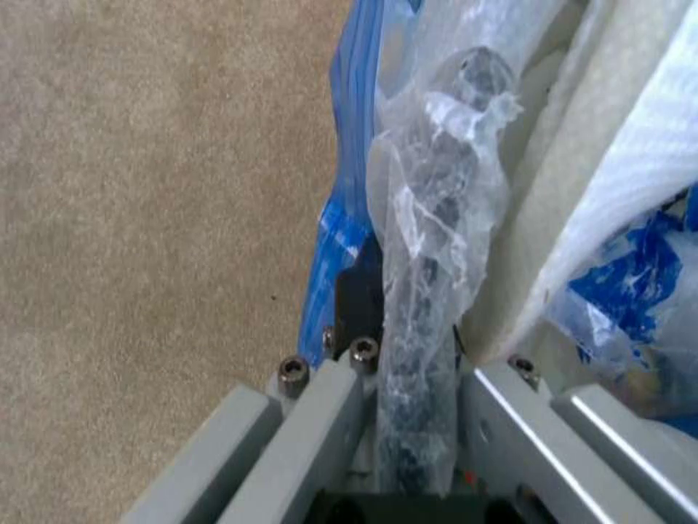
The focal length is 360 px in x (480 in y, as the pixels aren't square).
(1) Work out whether the spot at pixel (121,82) or the spot at pixel (42,374) is the more distant one.
Solution: spot at pixel (121,82)
(2) How far away does the spot at pixel (41,401) sit from the point where this was shot (mm)? A rough figure will do.
Solution: 324
(3) For my depth test, please say which of the spot at pixel (58,100) and the spot at pixel (134,426) is the farther object.
Solution: spot at pixel (58,100)
(4) Roughly how far is the spot at pixel (41,401) from the spot at pixel (58,100) in the actual scene (mm)? A rough figure will do.
Solution: 236
(5) How far is the spot at pixel (201,245) located from the spot at pixel (134,426) (mm)? A rough figure will do.
Solution: 142
(6) distance camera the spot at pixel (201,245)
Use mm. A rough figure will do.
Solution: 366
(7) What's the distance from my viewpoint to the spot at pixel (243,321) (mm)? A rough figure will do.
Solution: 356
